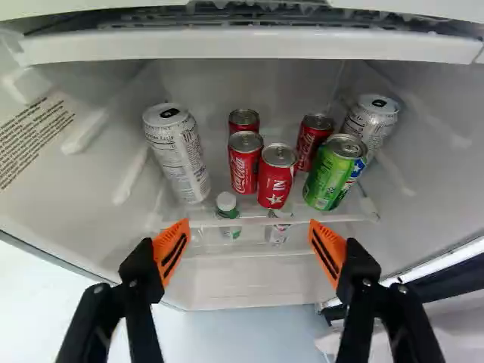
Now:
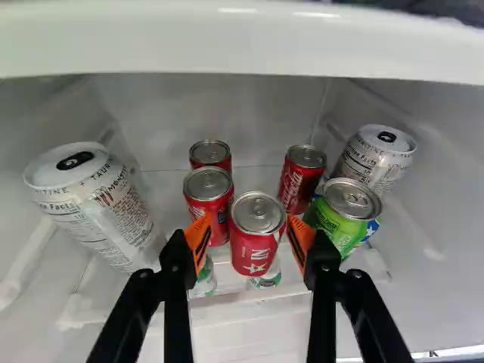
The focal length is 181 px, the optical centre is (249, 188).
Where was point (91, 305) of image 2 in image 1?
[162, 219]
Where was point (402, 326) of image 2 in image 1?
[385, 253]
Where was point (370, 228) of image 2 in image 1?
[356, 165]
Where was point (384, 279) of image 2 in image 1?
[374, 219]
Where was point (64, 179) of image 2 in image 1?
[166, 122]
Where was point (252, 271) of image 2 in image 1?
[272, 202]
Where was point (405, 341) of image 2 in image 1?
[386, 264]
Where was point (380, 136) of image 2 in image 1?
[373, 102]
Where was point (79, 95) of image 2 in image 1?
[150, 73]
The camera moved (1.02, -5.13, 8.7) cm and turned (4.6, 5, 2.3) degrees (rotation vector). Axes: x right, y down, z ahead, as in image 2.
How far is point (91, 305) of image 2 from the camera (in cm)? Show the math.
Match in image 1: (162, 219)
Lens distortion: too large to triangulate
Depth ≈ 20.1 cm
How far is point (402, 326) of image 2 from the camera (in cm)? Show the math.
Match in image 1: (385, 253)
Lens distortion: too large to triangulate
Depth ≈ 22.4 cm
